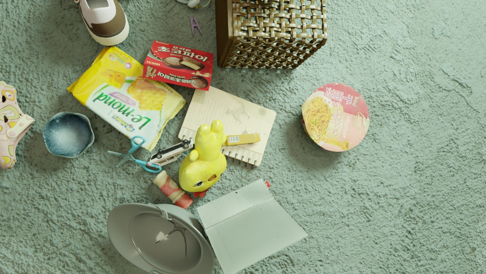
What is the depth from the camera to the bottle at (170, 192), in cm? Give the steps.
Edge pixels: (157, 174), (188, 207)
True size across the line of sight ≈ 11.0 cm
Size in pixels = √((188 - 157)² + (207 - 174)²) = 45 px
Focal length ≈ 350 px
Depth = focal length · true size / size in pixels = 350 · 11.0 / 45 = 85.6 cm
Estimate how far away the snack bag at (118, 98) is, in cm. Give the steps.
Edge pixels: (88, 68), (166, 124)
True size across the line of sight ≈ 23.3 cm
Size in pixels = √((166 - 88)² + (124 - 68)²) = 96 px
Depth = focal length · true size / size in pixels = 350 · 23.3 / 96 = 84.9 cm
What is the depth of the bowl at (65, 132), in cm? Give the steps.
Edge pixels: (42, 134), (94, 134)
True size across the line of sight ≈ 12.2 cm
Size in pixels = 94 - 42 = 52 px
Depth = focal length · true size / size in pixels = 350 · 12.2 / 52 = 82.1 cm
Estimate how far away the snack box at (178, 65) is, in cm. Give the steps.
Edge pixels: (144, 61), (211, 76)
True size across the line of sight ≈ 16.9 cm
Size in pixels = √((211 - 144)² + (76 - 61)²) = 69 px
Depth = focal length · true size / size in pixels = 350 · 16.9 / 69 = 85.7 cm
